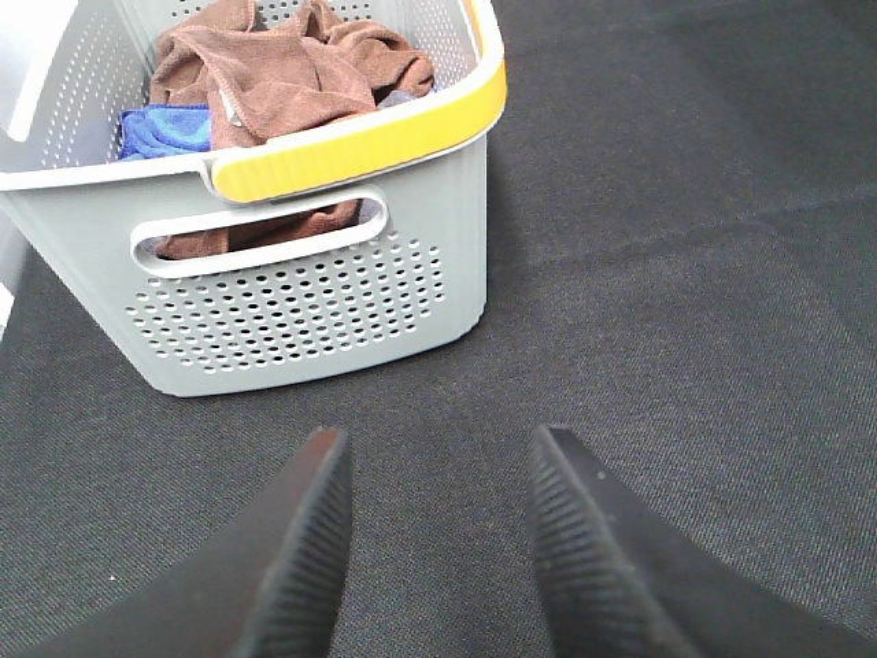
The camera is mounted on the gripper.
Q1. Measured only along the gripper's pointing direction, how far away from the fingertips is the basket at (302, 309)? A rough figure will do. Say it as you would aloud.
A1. twenty-four centimetres

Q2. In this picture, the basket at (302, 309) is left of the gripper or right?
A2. left

